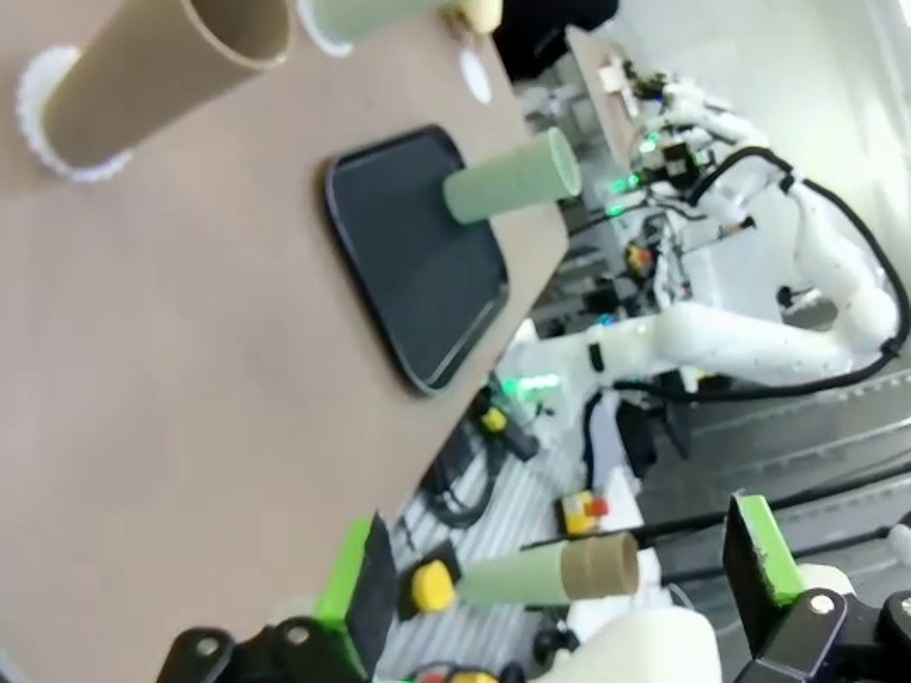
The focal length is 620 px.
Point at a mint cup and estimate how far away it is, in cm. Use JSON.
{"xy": [534, 173], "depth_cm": 73.9}
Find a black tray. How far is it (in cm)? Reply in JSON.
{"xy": [429, 274], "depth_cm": 70.3}
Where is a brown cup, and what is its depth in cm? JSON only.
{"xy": [144, 57], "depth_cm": 25.2}
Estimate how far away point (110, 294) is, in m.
0.33
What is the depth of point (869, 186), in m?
4.93
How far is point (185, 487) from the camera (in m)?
0.35
